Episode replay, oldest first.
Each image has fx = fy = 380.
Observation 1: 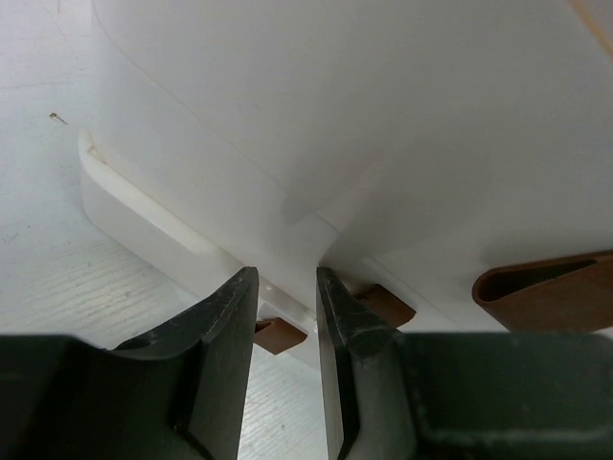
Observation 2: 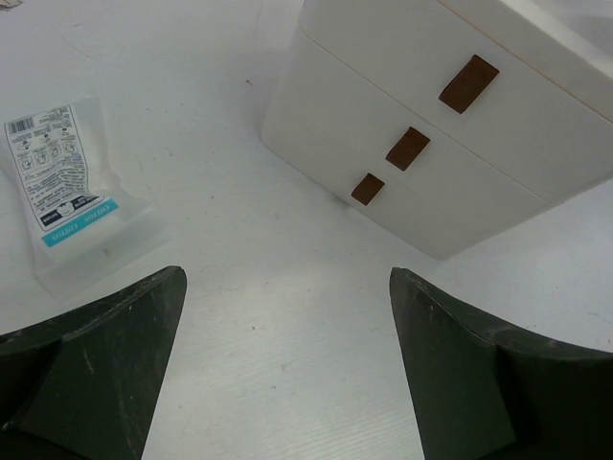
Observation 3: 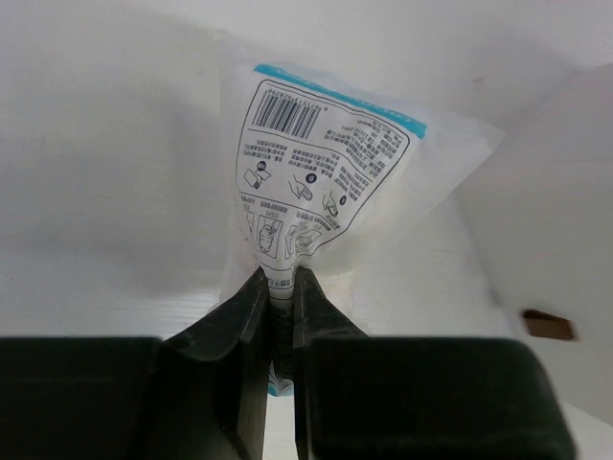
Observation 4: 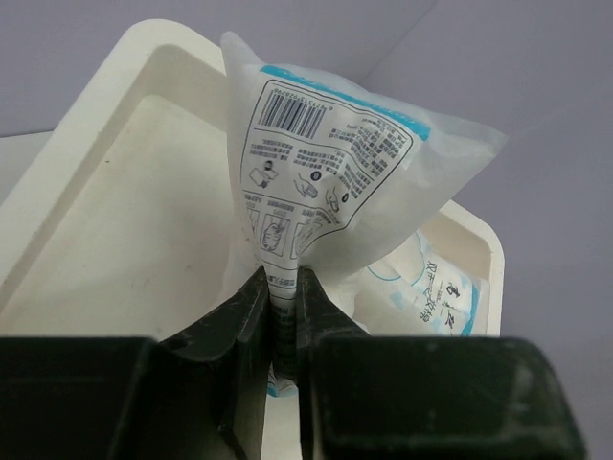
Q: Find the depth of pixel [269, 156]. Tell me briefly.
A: The range from the camera to pixel [269, 156] is 0.120m.
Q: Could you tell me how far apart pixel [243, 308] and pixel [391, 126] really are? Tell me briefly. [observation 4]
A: Straight-line distance, pixel [243, 308] to pixel [391, 126]: 0.073m.
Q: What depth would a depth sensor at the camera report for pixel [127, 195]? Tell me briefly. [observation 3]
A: The scene depth at pixel [127, 195] is 0.215m.
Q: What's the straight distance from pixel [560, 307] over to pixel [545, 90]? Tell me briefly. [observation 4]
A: Straight-line distance, pixel [560, 307] to pixel [545, 90]: 0.333m.
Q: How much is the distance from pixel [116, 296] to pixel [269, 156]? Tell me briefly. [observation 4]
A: Measured in 3D, the distance from pixel [116, 296] to pixel [269, 156] is 0.096m.
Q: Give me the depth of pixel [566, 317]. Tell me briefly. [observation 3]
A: The depth of pixel [566, 317] is 0.275m.
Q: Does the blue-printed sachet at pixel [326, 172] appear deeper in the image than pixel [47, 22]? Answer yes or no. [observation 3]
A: No
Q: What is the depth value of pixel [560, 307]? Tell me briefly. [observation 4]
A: Pixel [560, 307] has a depth from the camera of 0.591m.
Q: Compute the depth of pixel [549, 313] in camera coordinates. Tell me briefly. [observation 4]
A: Looking through the camera, pixel [549, 313] is about 0.606m away.
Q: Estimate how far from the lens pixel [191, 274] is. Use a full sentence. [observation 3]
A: Seen from the camera, pixel [191, 274] lies at a depth of 0.233m.
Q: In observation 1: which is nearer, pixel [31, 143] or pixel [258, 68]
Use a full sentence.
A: Looking at pixel [31, 143] and pixel [258, 68], what sits nearer the lens is pixel [258, 68].
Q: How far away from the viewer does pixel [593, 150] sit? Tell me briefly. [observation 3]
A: In camera coordinates, pixel [593, 150] has a depth of 0.214m.
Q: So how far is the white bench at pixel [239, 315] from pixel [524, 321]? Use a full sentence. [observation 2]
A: The distance separating the white bench at pixel [239, 315] and pixel [524, 321] is roughly 0.339m.
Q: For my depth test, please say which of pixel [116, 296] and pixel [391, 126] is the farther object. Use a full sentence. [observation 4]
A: Of pixel [116, 296] and pixel [391, 126], the more distant from the viewpoint is pixel [116, 296].
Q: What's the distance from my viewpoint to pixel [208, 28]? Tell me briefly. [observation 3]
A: Pixel [208, 28] sits 0.221m from the camera.
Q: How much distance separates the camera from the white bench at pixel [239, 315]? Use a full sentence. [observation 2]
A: The camera sees the white bench at pixel [239, 315] at a depth of 0.350m.
